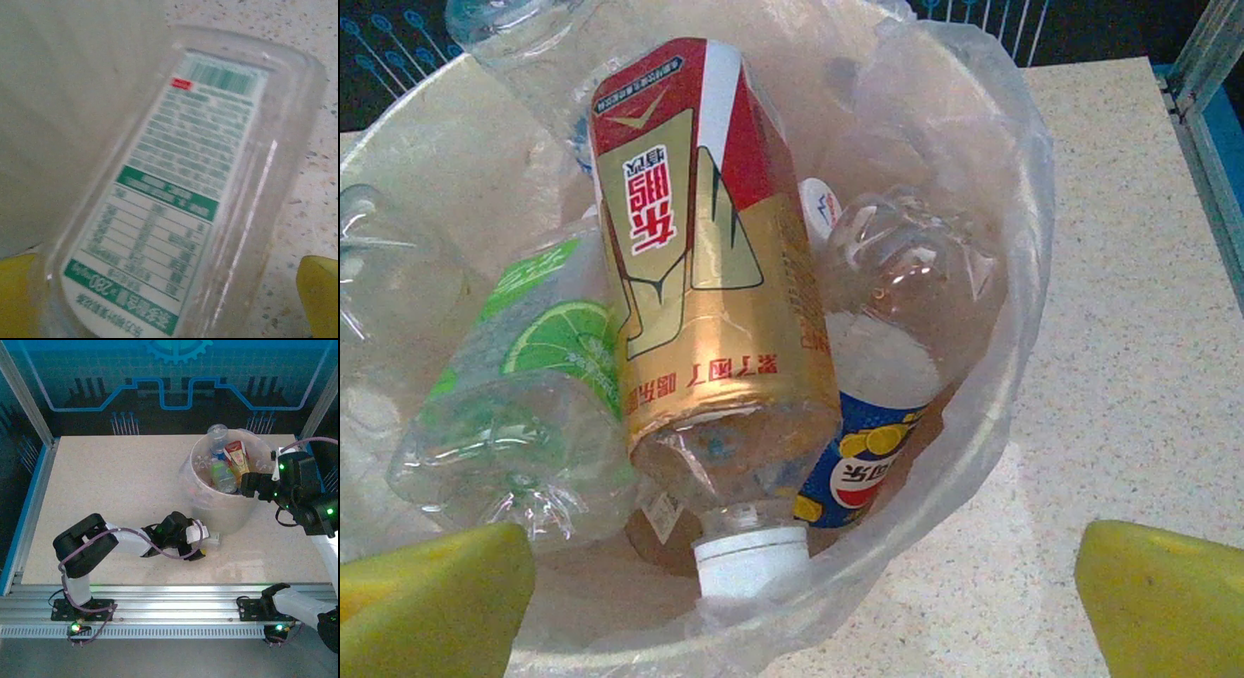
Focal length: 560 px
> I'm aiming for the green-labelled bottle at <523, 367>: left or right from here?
left
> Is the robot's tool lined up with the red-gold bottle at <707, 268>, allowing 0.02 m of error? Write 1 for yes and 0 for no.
0
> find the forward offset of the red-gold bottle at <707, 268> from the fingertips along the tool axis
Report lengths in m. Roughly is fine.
0.07 m
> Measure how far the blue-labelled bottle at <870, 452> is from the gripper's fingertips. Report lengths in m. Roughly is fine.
0.13 m
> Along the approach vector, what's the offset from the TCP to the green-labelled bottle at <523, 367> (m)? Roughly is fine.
0.07 m
